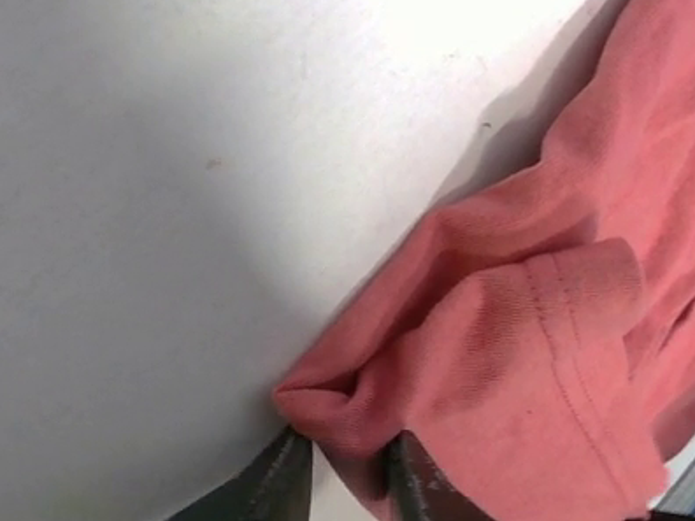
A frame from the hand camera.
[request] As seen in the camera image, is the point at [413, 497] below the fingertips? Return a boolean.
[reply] True
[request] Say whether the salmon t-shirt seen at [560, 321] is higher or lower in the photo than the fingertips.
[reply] Higher
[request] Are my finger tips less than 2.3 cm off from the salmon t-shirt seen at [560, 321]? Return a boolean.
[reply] False
